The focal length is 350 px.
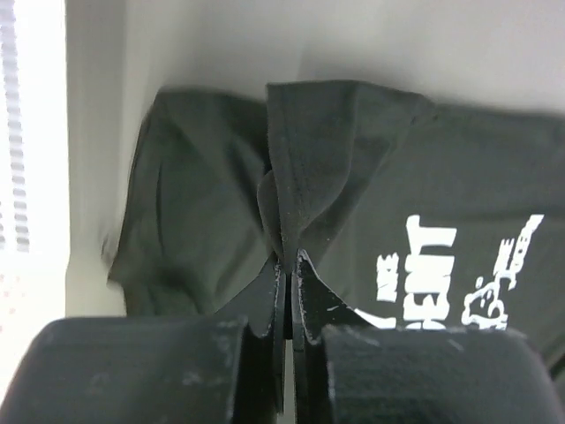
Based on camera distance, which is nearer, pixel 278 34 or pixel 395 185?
pixel 278 34

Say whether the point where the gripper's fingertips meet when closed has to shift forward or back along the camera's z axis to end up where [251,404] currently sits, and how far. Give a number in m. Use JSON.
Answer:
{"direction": "back", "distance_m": 0.097}

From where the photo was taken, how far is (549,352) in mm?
374

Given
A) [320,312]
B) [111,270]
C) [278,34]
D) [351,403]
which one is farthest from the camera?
[111,270]

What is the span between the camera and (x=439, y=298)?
32.6cm

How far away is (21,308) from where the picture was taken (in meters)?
0.28

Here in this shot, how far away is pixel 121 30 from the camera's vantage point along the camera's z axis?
22.1 centimetres

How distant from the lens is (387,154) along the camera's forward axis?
0.27 metres

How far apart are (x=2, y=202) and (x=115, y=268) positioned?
0.09 m

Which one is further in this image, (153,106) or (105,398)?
(153,106)

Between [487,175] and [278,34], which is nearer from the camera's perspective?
[278,34]

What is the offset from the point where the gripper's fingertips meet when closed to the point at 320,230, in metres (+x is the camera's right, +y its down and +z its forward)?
(0.026, -0.005, 0.129)

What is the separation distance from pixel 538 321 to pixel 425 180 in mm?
216

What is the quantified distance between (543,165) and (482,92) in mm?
90

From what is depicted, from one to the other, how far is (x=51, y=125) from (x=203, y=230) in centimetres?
12.6

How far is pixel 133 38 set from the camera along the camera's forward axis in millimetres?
223

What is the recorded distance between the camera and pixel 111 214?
10.32 inches

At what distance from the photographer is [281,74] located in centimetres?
24.2

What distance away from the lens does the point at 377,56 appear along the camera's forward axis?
0.807 feet

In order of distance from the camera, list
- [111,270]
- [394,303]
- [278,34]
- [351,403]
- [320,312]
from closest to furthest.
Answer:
[351,403] < [320,312] < [278,34] < [111,270] < [394,303]

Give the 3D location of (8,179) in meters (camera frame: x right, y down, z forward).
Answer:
(-0.196, -0.023, 0.240)

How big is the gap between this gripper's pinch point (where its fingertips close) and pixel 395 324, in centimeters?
11.6

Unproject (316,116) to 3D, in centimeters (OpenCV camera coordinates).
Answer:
(2.1, -6.8, 24.2)

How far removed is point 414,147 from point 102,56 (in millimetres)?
234

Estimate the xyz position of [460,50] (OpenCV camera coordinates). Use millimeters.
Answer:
(128, -119, 252)

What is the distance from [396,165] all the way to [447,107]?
0.06m

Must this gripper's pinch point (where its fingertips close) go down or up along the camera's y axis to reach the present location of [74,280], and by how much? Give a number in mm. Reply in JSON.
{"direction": "down", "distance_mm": 36}
